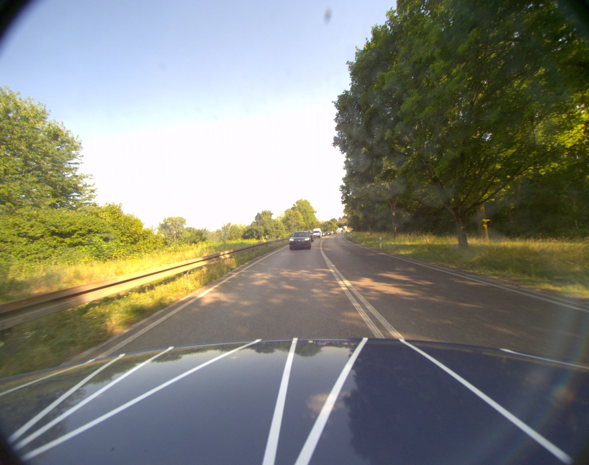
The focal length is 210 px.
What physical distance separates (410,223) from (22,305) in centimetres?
4609

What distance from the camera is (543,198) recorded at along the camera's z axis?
18.2 metres

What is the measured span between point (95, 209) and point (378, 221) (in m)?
55.6

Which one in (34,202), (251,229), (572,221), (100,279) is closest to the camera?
(100,279)

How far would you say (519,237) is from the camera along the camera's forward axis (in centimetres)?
2091

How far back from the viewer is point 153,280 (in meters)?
5.09

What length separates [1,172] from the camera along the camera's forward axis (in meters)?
8.81

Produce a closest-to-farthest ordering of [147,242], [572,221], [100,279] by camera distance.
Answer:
[100,279] → [147,242] → [572,221]

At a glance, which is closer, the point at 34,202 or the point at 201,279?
the point at 201,279

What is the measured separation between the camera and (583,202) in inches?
682

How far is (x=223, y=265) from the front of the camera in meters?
10.1

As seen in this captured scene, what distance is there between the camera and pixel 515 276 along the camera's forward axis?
6673mm

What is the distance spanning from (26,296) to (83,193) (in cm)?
1226

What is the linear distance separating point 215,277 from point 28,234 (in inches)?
361

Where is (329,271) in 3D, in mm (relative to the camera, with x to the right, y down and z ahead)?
(1365, 1496, 8445)

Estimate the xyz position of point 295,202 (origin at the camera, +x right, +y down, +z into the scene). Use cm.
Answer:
(-4, -1259, 7967)

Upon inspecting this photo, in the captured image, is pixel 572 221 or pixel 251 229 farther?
pixel 251 229

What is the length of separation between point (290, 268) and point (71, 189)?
13856mm

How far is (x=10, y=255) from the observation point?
8.52 meters

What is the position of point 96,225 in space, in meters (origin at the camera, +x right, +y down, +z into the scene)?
(-11.44, -0.56, 11.91)

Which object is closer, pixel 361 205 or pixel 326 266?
pixel 326 266

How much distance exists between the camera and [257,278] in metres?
7.85

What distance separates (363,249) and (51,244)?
19.1 metres
